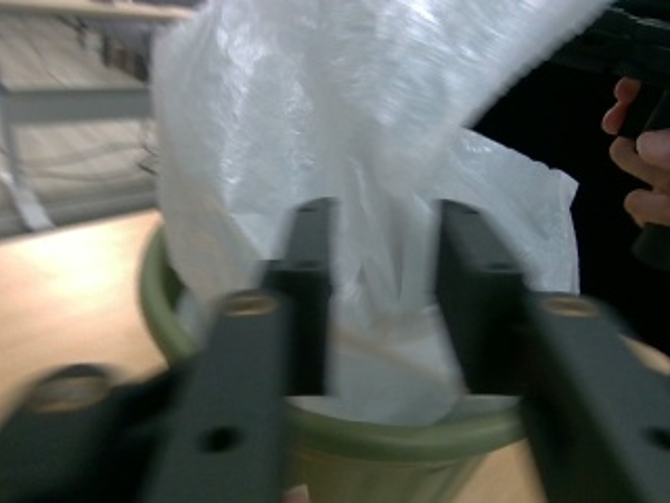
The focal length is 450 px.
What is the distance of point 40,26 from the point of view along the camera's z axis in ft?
13.80

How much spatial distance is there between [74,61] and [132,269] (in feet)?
11.93

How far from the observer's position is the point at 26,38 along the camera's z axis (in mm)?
3727

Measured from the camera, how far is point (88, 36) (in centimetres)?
399.9

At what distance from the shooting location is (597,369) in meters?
0.06

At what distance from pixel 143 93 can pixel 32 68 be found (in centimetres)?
183.9

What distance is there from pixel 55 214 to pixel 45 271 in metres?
1.43

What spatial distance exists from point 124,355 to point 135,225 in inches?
9.07

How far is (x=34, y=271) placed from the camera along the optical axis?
1.594 ft

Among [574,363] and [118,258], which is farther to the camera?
[118,258]

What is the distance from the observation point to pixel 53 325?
1.400 feet

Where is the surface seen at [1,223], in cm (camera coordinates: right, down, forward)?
(-114.4, -9.8, 159.9)

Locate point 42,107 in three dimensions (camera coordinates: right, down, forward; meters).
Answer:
(-1.061, -0.523, 1.688)

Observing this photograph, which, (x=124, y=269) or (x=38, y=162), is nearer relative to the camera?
(x=124, y=269)

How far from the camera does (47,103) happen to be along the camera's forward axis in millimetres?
1691

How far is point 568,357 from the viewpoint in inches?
2.39

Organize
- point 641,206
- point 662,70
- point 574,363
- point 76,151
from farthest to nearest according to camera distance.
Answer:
point 76,151 → point 641,206 → point 662,70 → point 574,363

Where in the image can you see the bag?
[354, 158]
